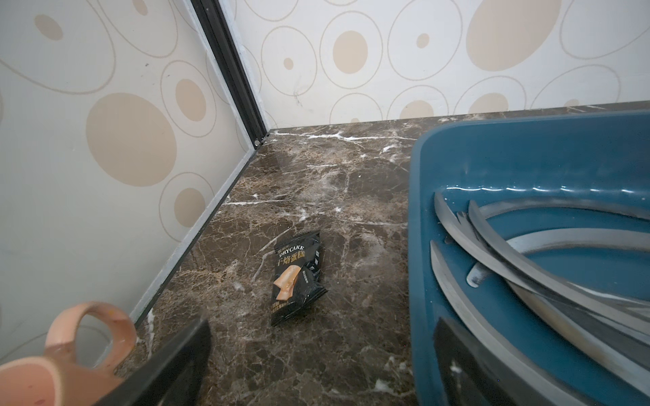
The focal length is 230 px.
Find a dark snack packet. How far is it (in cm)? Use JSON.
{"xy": [299, 289], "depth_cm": 18.8}
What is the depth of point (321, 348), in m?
0.174
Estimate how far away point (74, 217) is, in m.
0.229
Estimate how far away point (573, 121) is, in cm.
19.0
